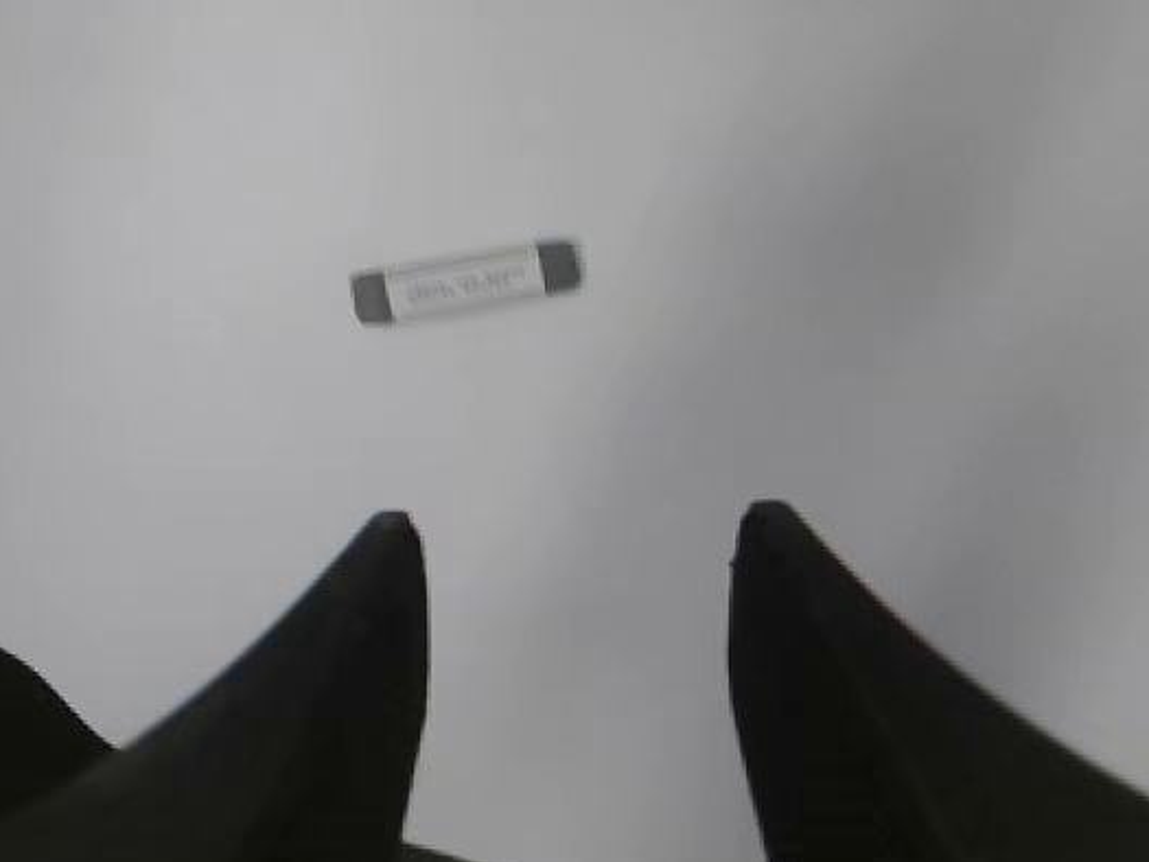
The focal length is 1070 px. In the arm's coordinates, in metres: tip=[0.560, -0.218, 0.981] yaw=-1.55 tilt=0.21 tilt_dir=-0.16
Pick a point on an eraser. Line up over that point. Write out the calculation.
Eraser: at (467, 285)
Spot straight below the gripper: (548, 300)
Gap right in the picture ~ -0.023 m
Gap up in the picture ~ 0.005 m
Picture right, in the arm's axes = (cos(yaw), sin(yaw)) = (cos(-1.55), sin(-1.55)) = (0.021, -1.000)
Picture up, in the arm's axes = (-sin(yaw), cos(yaw)) = (1.000, 0.021)
Move = gap right * picture right + gap up * picture up = -0.023 * (0.021, -1.000) + 0.005 * (1.000, 0.021) = (0.005, 0.023) m
New position = tip + move = (0.560, -0.218) + (0.005, 0.023) = (0.565, -0.195) m
Distance to move = sqrt(0.005**2 + 0.023**2) = 0.024 m
Lined up before moving (within 0.02 m)? 0.024 >= 0.02, so no
